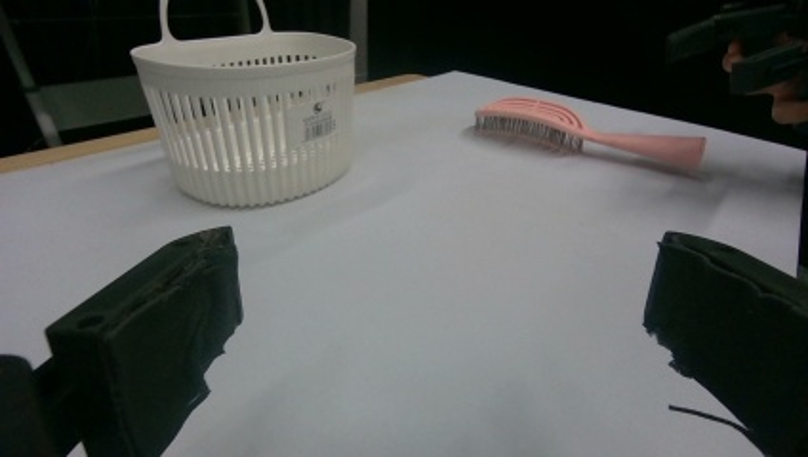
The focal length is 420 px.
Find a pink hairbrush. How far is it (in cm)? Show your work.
Position in the image: (534, 119)
Edges: (479, 108), (700, 160)
Size in pixels = sqrt((700 - 479)^2 + (160 - 108)^2) = 227 px
Actual size ≈ 21.9 cm
Depth = focal length * actual size / size in pixels = 420 * 21.9 / 227 = 40.5 cm
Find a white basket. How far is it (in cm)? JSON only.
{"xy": [250, 92], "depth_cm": 25.7}
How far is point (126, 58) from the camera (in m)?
1.586
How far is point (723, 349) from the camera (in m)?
0.071
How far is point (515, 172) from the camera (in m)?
0.389
